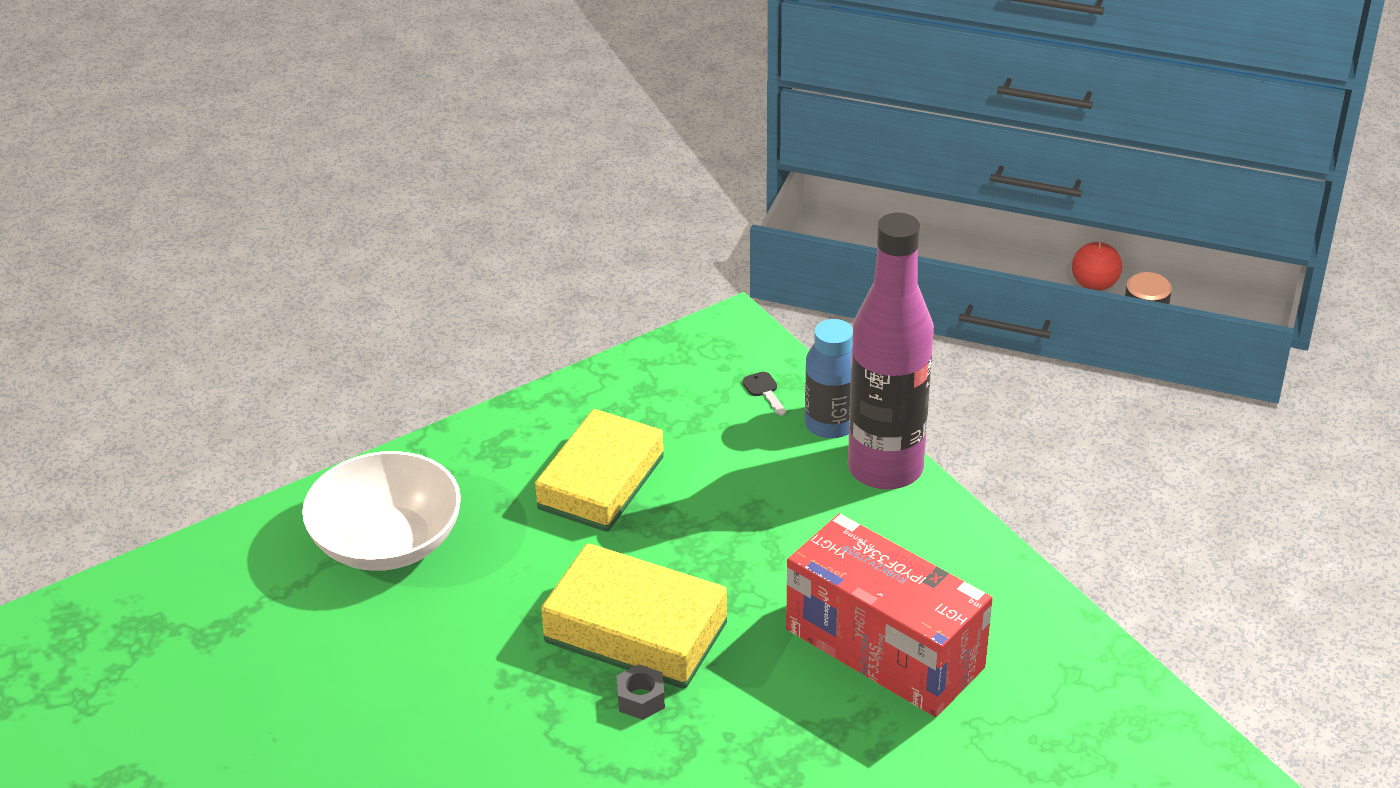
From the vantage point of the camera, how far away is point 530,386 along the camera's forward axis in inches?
68.90

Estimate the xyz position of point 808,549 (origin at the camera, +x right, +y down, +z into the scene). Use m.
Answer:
(0.076, 0.109, 1.496)

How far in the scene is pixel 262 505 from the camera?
64.81 inches

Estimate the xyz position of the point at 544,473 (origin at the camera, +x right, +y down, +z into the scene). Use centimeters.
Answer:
(-11.9, 6.1, 162.6)

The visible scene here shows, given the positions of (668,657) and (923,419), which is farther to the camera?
(923,419)

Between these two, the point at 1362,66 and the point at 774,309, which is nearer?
the point at 1362,66

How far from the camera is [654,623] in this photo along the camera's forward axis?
4.903ft

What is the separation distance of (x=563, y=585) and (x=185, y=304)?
6.566ft

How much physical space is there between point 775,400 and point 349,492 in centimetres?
35.1

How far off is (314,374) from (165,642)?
1721 mm

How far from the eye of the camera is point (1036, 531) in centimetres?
294.9

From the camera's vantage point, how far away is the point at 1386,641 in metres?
2.782

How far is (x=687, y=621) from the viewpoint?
58.88 inches

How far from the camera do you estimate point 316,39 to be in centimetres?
398.2

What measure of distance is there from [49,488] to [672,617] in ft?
5.902

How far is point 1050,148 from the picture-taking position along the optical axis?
315.4 centimetres

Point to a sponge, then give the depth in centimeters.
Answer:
(599, 470), 162.7 centimeters

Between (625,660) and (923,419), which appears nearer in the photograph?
(625,660)
